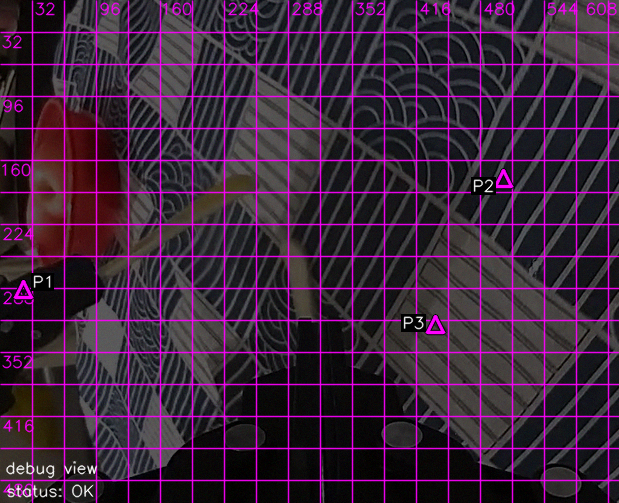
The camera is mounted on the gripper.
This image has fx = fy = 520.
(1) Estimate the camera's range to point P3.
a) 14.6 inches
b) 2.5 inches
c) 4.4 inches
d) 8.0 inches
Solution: d
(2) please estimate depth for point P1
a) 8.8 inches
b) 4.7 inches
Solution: a
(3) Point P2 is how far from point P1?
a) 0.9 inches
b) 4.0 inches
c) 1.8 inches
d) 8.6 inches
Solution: d
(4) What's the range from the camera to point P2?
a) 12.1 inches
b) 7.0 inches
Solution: b
